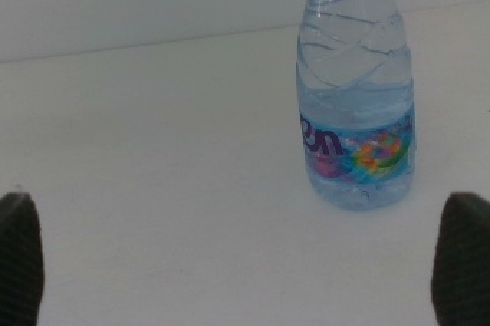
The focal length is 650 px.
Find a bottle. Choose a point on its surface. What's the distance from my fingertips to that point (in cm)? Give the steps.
Where the fingertips would meet: pixel (240, 240), depth ≈ 11.9 cm
Bottle: pixel (355, 88), depth ≈ 33.5 cm
Forward = object depth − fingertip depth = 33.5 − 11.9 = 21.6 cm
Right of the fingertips ≈ 7.1 cm
Down from the fingertips ≈ -2.1 cm
Straight-line distance = √(forward² + right² + down²) = √(21.6² + 7.1² + (-2.1)²) = 22.8 cm
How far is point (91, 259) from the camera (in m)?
0.378
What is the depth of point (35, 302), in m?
0.114
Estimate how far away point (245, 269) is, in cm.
35.4
